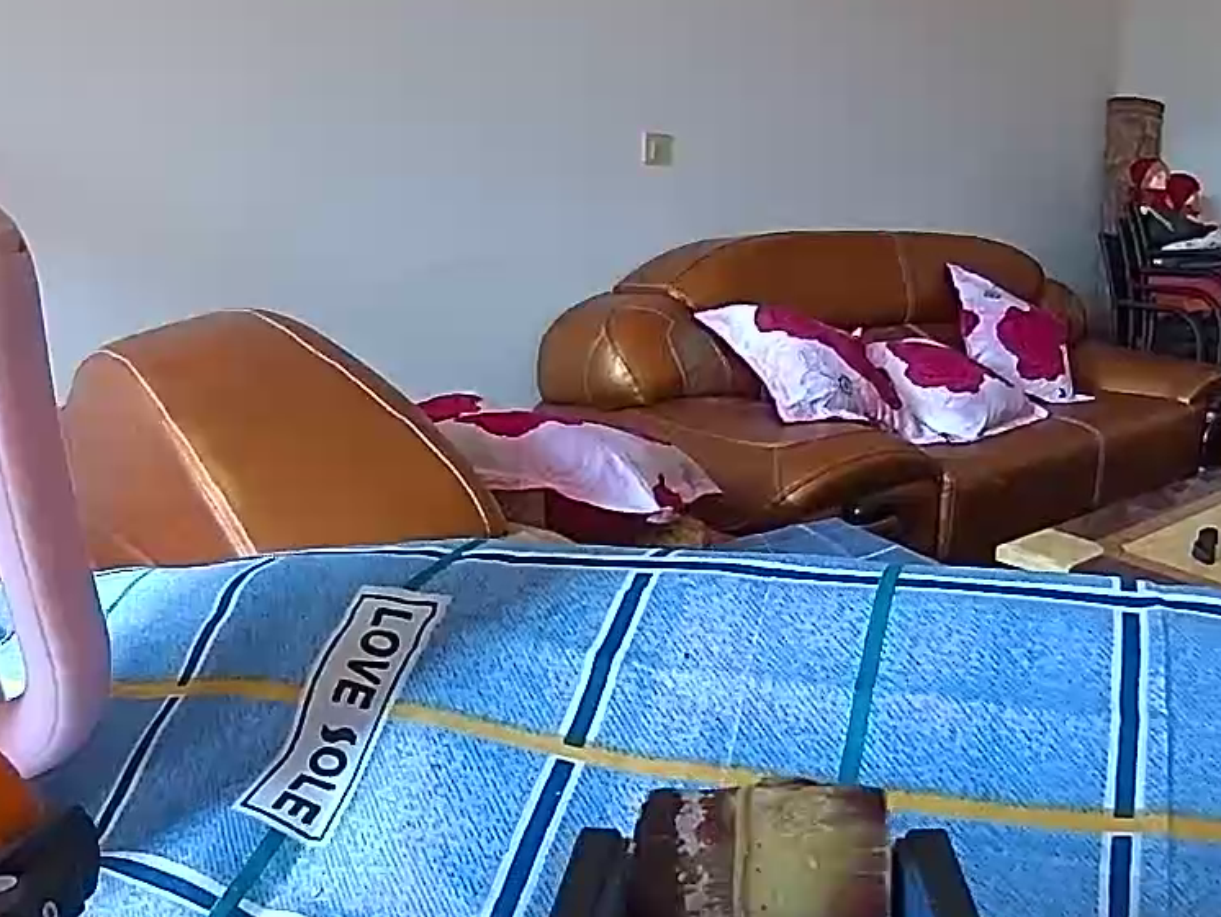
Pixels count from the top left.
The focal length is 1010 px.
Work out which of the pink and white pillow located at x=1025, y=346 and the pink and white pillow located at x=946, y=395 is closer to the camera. The pink and white pillow located at x=946, y=395 is the nearer one.
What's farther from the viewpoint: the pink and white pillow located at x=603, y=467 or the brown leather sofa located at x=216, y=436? The pink and white pillow lies farther out.
